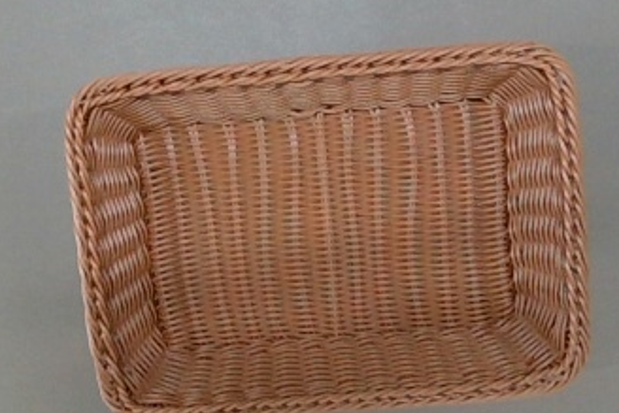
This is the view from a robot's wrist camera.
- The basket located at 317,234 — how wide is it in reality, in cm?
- 24.1 cm
